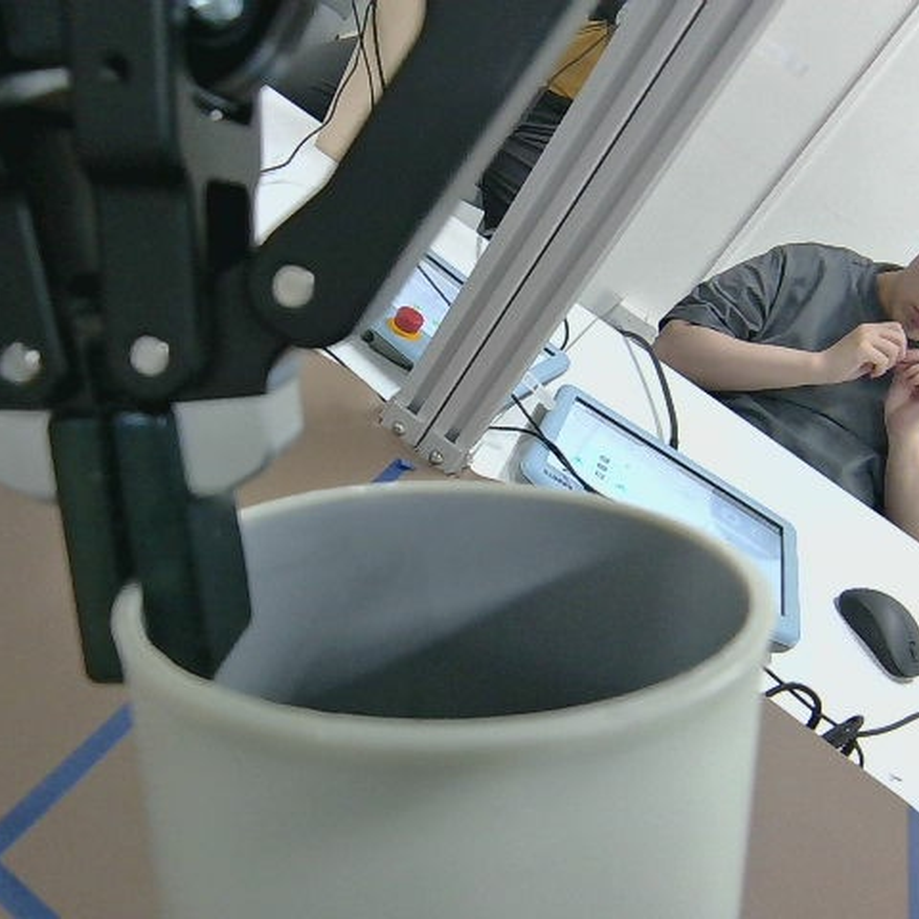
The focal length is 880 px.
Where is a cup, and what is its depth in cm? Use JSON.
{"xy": [427, 726], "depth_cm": 8.5}
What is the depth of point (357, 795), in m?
0.085
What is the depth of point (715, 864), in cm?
9.9
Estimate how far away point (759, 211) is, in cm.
221.2
